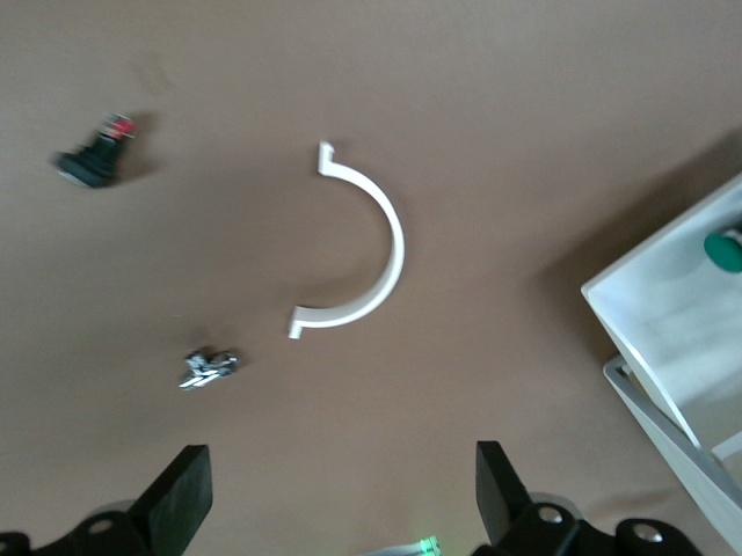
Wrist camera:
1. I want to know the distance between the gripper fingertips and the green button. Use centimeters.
40.2cm
